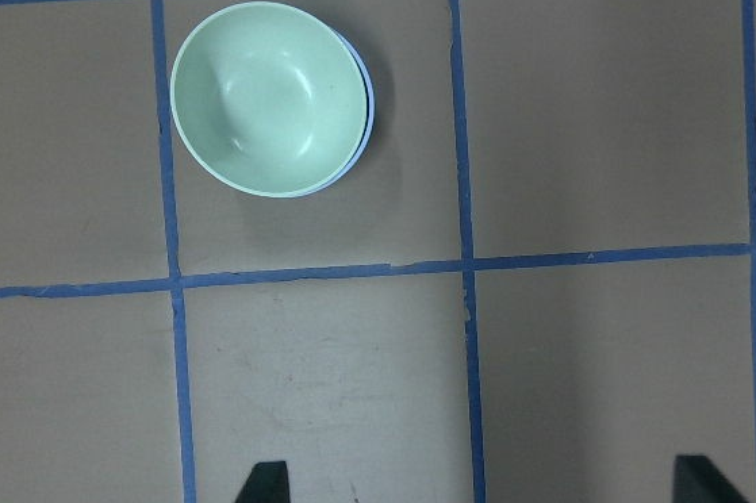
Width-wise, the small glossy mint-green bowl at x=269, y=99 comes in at 14.1 cm.
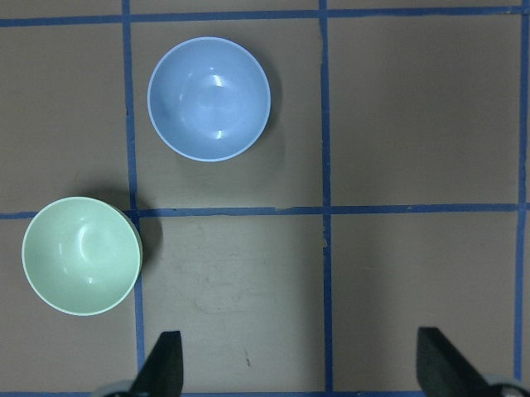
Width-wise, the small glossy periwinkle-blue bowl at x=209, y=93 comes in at 13.4 cm.
